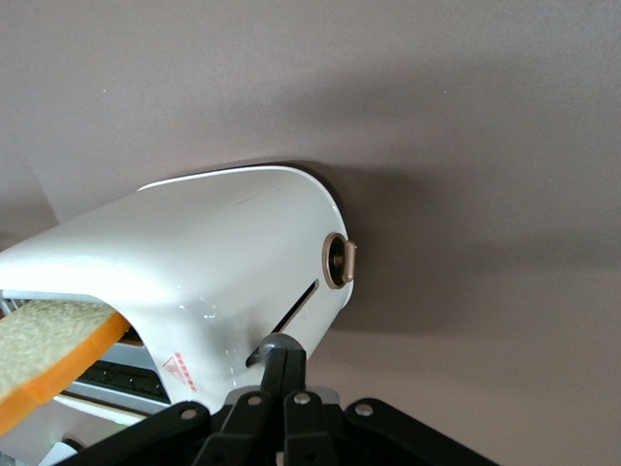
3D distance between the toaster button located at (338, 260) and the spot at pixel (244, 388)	14 cm
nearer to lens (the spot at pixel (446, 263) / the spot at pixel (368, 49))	the spot at pixel (368, 49)
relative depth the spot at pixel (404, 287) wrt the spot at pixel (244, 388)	17 cm
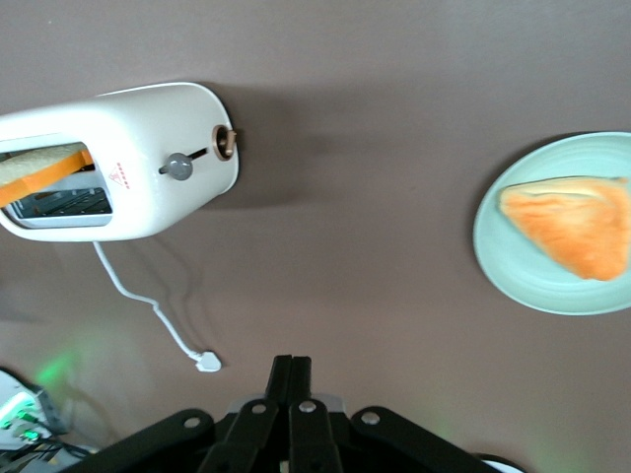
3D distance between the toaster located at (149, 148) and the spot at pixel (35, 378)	84 cm
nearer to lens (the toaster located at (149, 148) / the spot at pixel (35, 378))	the toaster located at (149, 148)
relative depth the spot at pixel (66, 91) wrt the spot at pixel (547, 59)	16 cm
